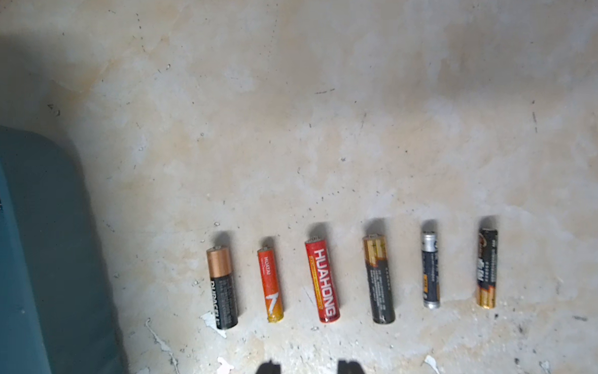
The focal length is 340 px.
Pixel (x=23, y=368): more than 0.5 m from the lens or not? (Y/N)
Answer:
N
Estimate the real-world distance between pixel (x=233, y=313) and pixel (x=396, y=156). (in m) Round it. Answer in a sentence.
Answer:
The real-world distance between pixel (x=233, y=313) and pixel (x=396, y=156) is approximately 0.14 m.
Depth to pixel (x=217, y=14), please. (in m) Round it. Tell me briefly.
Answer:
The distance from the camera to pixel (x=217, y=14) is 0.22 m.
how far away is pixel (x=372, y=179) from the camera in this shot
(in m) Round it. Tell me briefly.
Answer:
The camera depth at pixel (x=372, y=179) is 0.21 m.
Pixel (x=372, y=179) and pixel (x=23, y=368): distance? (in m) Round it. Answer in a sentence.
Answer:
A straight line from pixel (x=372, y=179) to pixel (x=23, y=368) would be 0.28 m long.
Give me the depth of pixel (x=229, y=129). (in m) Round it. Tell me briefly.
Answer:
The camera is separated from pixel (x=229, y=129) by 0.22 m.
